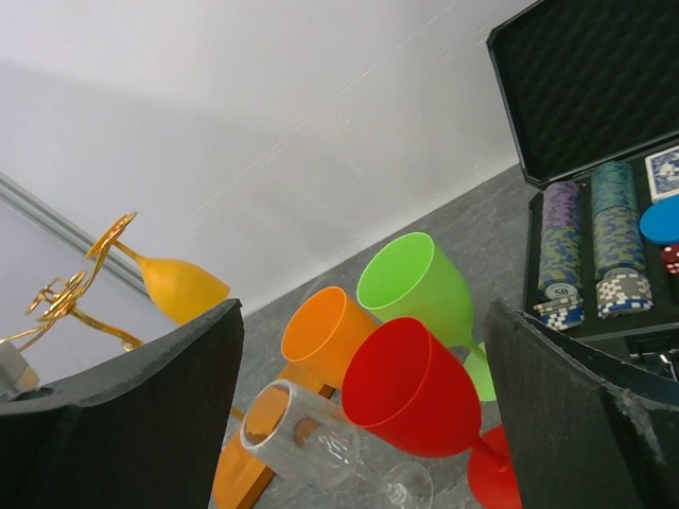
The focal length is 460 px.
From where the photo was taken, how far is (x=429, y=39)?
609 millimetres

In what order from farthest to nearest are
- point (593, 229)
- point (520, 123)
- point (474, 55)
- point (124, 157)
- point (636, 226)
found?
point (124, 157) → point (474, 55) → point (520, 123) → point (593, 229) → point (636, 226)

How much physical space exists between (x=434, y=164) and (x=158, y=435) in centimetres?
68.8

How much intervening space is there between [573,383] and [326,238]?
792mm

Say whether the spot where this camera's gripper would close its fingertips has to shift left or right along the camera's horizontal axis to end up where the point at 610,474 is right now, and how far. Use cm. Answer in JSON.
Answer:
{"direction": "right", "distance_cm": 3.5}

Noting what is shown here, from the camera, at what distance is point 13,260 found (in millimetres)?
871

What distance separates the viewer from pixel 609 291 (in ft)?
1.124

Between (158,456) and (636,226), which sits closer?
(158,456)

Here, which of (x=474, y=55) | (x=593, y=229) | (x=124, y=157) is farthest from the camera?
(x=124, y=157)

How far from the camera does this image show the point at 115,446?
75 millimetres

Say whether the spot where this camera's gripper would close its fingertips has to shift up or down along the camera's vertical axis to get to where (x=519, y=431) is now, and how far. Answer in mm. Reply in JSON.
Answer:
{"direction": "down", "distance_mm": 27}

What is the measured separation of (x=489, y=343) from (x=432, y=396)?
0.513 feet

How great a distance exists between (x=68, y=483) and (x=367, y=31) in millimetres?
650

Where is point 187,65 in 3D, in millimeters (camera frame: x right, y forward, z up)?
(-227, 701, 284)

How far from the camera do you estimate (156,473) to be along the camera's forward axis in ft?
0.292

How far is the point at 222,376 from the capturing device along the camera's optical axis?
0.418ft

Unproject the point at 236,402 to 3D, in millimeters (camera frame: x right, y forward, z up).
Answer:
(-175, 794, -253)

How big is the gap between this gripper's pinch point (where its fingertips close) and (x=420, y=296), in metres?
0.215

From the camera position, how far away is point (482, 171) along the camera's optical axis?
0.708 metres

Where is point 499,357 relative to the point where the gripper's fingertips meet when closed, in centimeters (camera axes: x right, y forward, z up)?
(3.8, -2.1, -1.2)

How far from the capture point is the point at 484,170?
707mm

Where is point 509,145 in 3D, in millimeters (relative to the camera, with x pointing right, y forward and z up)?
(259, 681, 165)

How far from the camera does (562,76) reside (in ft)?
1.616

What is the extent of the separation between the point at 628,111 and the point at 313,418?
0.425 metres

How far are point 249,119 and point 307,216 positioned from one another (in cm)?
19.9

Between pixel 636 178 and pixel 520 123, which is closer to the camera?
pixel 636 178

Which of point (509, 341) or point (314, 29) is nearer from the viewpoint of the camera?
point (509, 341)
